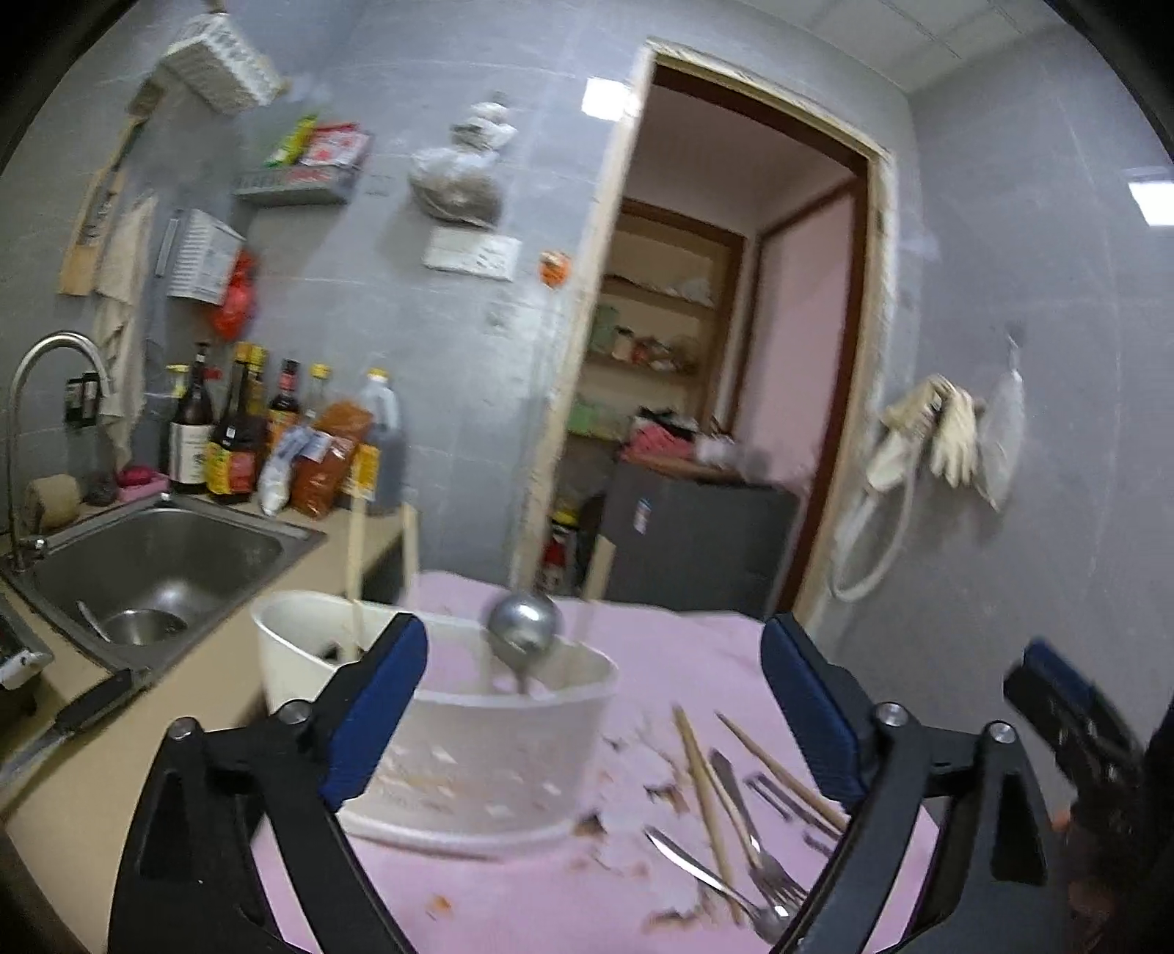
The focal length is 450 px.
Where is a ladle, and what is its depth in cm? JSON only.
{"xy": [523, 624], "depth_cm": 23.9}
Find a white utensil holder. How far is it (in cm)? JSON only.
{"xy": [469, 765], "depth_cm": 17.6}
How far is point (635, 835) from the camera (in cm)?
22.8
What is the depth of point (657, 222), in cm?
192.8
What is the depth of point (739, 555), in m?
1.364
